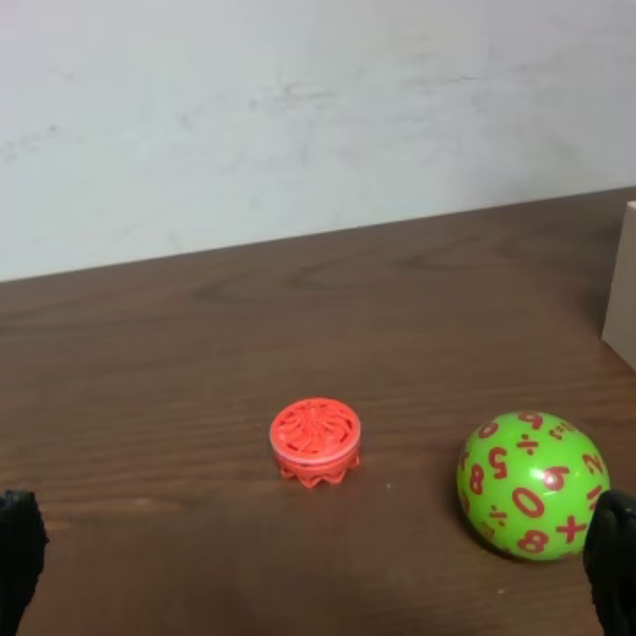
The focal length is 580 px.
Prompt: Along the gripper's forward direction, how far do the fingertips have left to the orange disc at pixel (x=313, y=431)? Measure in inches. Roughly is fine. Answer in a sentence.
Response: Measured along the approach axis, the fingertips are short of the orange disc at pixel (x=313, y=431) by 7 inches.

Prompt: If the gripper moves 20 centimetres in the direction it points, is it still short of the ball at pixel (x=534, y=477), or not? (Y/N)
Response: N.

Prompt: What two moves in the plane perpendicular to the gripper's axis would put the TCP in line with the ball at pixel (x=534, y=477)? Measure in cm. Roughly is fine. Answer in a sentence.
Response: The in-plane displacement from the gripper axis to the ball at pixel (x=534, y=477) amounts to 9 centimetres to the right and 9 centimetres down.

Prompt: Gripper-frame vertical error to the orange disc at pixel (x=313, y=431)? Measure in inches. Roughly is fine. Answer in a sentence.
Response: The up/down offset of the orange disc at pixel (x=313, y=431) from the tool axis, in the end effector's frame, is 5 inches down.

